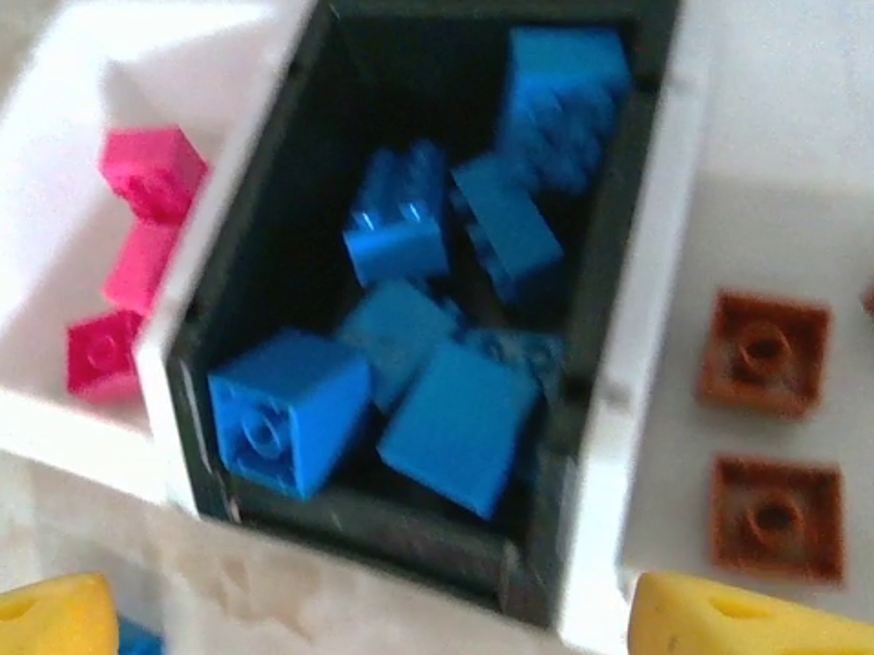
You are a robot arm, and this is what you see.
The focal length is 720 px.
(1) Tell me the width of the blue lego at <292, 400> in the real world. No need to be exact. Answer in a sentence.
Solution: The estimated width of the blue lego at <292, 400> is 2 inches.
(2) Please identify which of the long blue studded plastic brick at <395, 239> and the blue lego at <292, 400> is nearest the camera. Answer in a sentence.
Solution: When the long blue studded plastic brick at <395, 239> and the blue lego at <292, 400> are compared by distance to the camera, the closer is the blue lego.
(3) How far is the long blue studded plastic brick at <395, 239> from the blue lego at <292, 400>? No need to be exact. Answer in a sentence.
Solution: In the real scene, the long blue studded plastic brick at <395, 239> and the blue lego at <292, 400> are separated by 3 inches, point to point.
